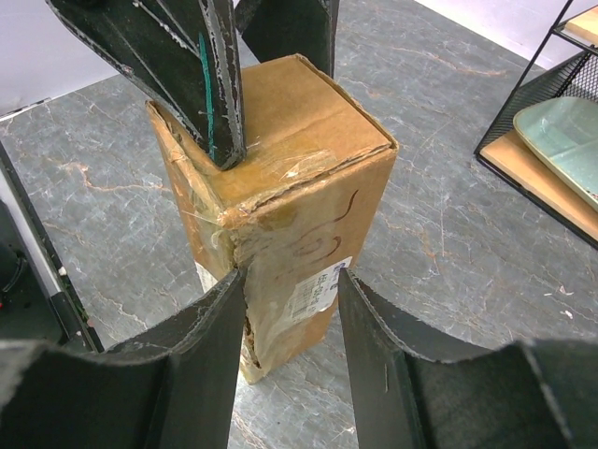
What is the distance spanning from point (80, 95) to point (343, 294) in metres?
0.53

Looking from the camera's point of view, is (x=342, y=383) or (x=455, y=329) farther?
(x=455, y=329)

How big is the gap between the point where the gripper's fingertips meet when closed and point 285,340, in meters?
0.11

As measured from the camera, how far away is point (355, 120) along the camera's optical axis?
0.14 m

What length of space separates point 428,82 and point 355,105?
454 mm

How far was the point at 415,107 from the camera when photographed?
503 mm

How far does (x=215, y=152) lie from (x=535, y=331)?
342 millimetres

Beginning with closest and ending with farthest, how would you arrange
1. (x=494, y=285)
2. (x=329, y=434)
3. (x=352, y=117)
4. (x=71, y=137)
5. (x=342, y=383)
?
(x=352, y=117) → (x=329, y=434) → (x=342, y=383) → (x=494, y=285) → (x=71, y=137)

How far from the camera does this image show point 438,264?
367 millimetres

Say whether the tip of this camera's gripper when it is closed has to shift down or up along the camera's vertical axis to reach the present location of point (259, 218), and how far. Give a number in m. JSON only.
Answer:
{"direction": "up", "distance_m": 0.023}

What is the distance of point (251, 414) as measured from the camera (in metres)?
0.29

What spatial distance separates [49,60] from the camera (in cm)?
52.6

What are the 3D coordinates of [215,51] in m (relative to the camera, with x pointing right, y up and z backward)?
(-0.025, 0.053, -0.112)

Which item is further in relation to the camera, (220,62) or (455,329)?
(455,329)

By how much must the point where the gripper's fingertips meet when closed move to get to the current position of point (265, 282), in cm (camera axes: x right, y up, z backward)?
(-1.1, -0.3, -0.5)

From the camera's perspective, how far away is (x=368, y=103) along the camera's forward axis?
0.50m

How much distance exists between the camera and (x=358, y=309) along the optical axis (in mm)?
104

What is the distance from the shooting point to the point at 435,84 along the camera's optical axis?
53.3 cm

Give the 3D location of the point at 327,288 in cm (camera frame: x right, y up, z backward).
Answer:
(1.7, -3.6, -20.8)

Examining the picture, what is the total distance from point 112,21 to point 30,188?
370mm

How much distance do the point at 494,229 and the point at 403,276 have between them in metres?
0.12

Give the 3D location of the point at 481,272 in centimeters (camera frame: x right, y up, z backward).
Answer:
(18.4, -4.7, -36.2)

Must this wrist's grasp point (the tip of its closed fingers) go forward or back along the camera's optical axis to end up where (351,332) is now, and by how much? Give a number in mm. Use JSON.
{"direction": "back", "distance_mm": 34}

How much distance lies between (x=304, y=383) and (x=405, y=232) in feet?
0.61

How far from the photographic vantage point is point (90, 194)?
0.41 meters

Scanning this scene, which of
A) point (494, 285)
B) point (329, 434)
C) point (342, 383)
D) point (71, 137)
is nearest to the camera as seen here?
point (329, 434)

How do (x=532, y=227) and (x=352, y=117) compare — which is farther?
(x=532, y=227)
